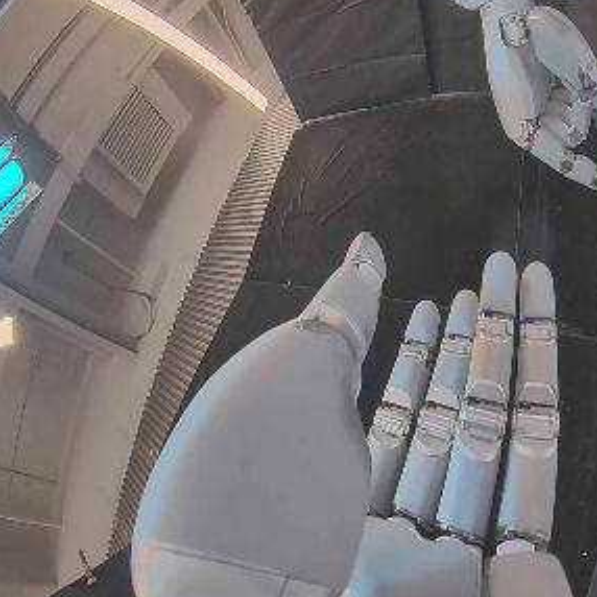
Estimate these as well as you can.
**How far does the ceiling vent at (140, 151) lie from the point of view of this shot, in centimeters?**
Around 201.3 cm.

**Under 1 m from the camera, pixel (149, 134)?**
No

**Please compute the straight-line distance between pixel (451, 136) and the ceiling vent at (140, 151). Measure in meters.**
Around 2.155 m.

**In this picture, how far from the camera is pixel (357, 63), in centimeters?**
The camera is 116.6 cm from pixel (357, 63).

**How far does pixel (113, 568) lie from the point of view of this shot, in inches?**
Depth: 23.9 in.

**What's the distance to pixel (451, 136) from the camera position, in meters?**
Estimated at 0.941 m.

